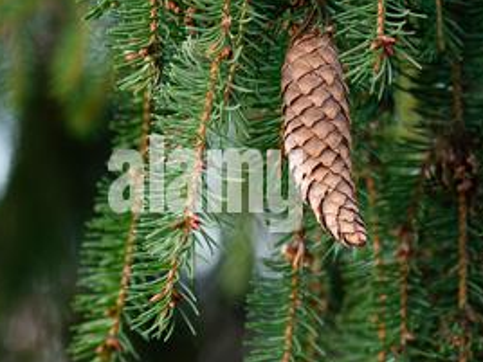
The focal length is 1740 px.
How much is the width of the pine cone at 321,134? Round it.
About 4 cm
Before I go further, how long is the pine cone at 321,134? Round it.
About 12 cm
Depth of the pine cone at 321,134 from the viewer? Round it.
About 95 cm
